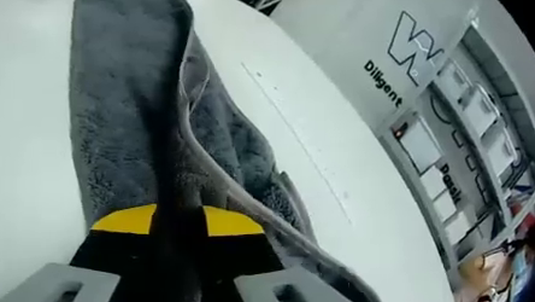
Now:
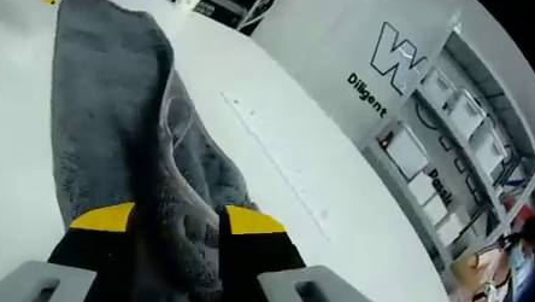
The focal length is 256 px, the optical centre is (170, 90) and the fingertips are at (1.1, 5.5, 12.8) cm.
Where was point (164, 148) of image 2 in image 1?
[180, 112]
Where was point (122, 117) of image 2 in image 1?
[142, 81]
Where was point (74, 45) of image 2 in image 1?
[94, 7]
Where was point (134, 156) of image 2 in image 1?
[153, 121]
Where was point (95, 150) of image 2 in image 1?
[116, 109]
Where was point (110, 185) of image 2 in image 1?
[130, 146]
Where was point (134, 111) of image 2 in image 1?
[156, 74]
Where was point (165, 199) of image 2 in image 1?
[182, 169]
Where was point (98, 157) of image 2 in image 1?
[118, 117]
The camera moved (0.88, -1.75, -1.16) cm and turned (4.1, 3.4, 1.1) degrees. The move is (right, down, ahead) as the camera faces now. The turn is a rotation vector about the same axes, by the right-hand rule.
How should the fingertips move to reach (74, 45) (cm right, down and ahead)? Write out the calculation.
In image 1: (94, 7)
Lens distortion: too large to triangulate
Depth ≈ 27.9 cm
Right of the camera ≈ -11.1 cm
Down from the camera ≈ -5.3 cm
Offset = (right, down, depth) − fingertips = (-11.1, -5.3, 27.9) − (1.1, 5.5, 12.8) = (-12.2, -10.8, 15.1) cm
If I closed now, would that point be between the fingertips? no
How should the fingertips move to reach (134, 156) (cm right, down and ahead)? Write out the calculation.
In image 1: (153, 121)
Lens distortion: too large to triangulate
Depth ≈ 19.7 cm
Right of the camera = (x − centre x) × depth ÷ focal length = (134 − 170) × 19.7 ÷ 256 = -2.8 cm
Down from the camera = (y − centre y) × depth ÷ focal length = (156 − 90) × 19.7 ÷ 256 = 5.1 cm
Offset = (right, down, depth) − fingertips = (-2.8, 5.1, 19.7) − (1.1, 5.5, 12.8) = (-3.9, -0.4, 6.9) cm
If I closed now, would that point be between the fingertips? no
